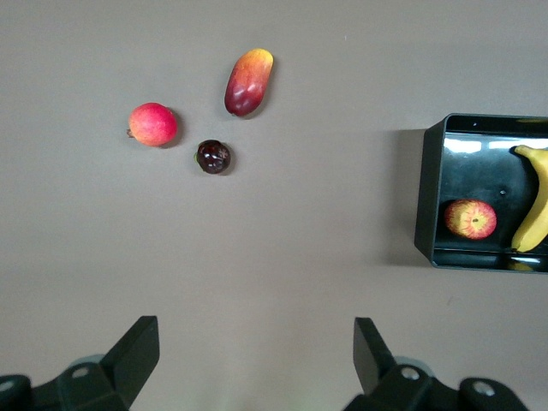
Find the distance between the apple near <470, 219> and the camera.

I'd estimate 545 mm.

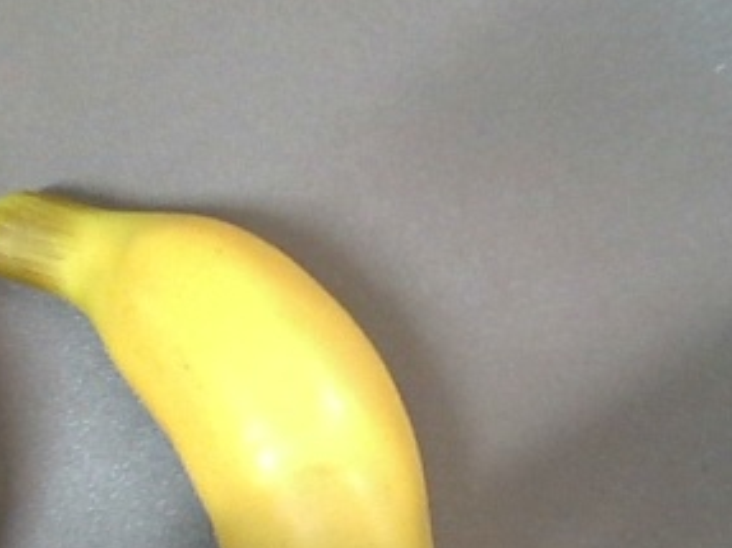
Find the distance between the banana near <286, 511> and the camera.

I'd estimate 161 mm.

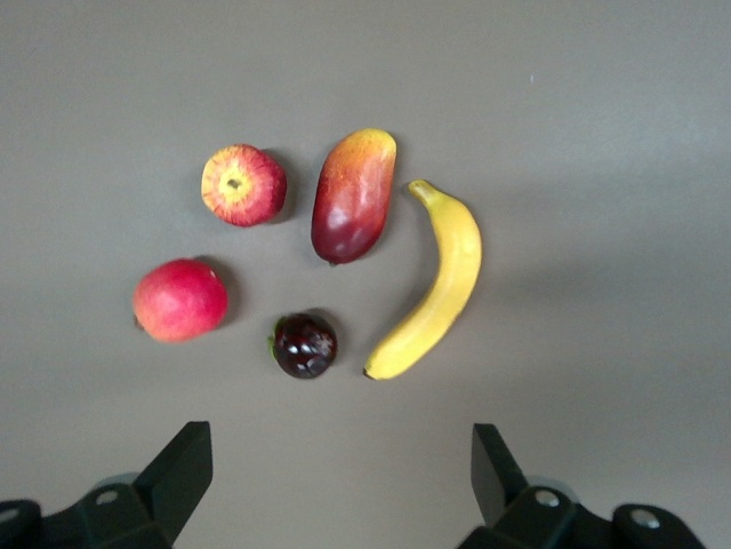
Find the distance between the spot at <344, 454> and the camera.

I'd estimate 463 mm.

